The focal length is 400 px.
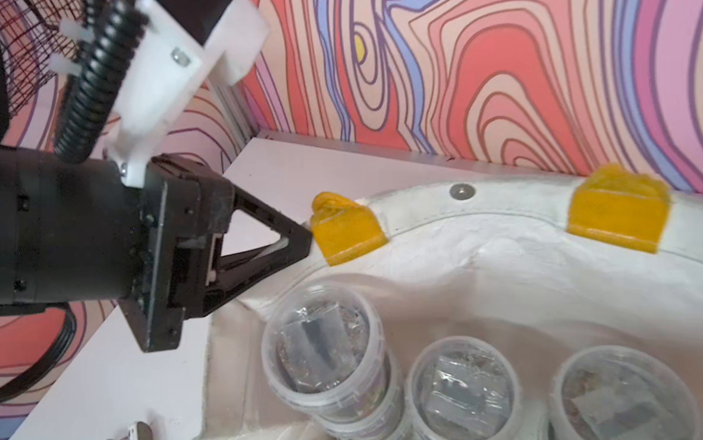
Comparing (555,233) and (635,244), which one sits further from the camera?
(555,233)

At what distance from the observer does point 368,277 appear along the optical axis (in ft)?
0.86

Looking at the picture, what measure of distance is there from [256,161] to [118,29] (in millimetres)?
564

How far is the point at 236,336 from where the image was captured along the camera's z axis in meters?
0.22

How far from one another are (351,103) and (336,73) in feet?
0.15

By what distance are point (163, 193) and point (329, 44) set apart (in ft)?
1.59

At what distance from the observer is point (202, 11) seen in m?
0.16

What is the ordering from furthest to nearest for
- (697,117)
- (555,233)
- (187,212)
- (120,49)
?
1. (697,117)
2. (555,233)
3. (187,212)
4. (120,49)

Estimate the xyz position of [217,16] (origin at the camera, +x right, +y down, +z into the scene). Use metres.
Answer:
(-0.052, -0.072, 0.161)

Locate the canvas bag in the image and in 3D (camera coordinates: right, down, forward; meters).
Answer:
(487,268), at (0.091, 0.031, 0.269)

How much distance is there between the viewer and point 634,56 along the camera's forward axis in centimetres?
41.1

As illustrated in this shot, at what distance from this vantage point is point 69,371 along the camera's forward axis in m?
0.49

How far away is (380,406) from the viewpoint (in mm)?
247

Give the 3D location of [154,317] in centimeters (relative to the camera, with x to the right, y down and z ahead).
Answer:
(-8.1, 3.8, 15.8)

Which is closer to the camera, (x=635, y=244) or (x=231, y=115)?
(x=635, y=244)

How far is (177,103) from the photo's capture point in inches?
6.34

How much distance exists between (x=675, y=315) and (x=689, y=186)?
337 mm

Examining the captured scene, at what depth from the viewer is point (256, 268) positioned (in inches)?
8.51
